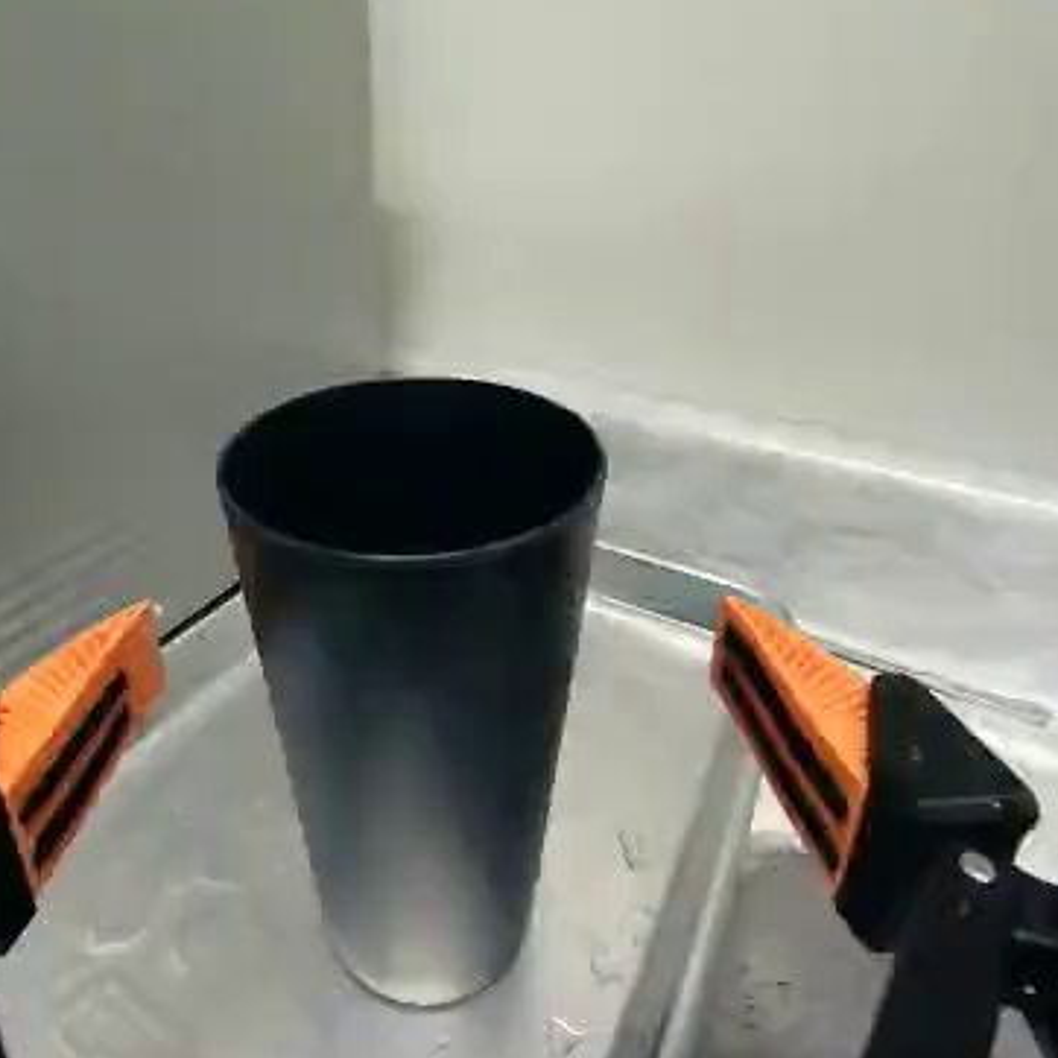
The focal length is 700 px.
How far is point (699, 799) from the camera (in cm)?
26.5
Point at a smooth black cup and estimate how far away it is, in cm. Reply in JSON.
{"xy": [422, 737], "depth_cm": 14.6}
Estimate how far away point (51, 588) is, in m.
0.249
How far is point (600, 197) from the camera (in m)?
0.363
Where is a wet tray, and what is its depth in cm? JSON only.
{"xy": [156, 974], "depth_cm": 21.6}
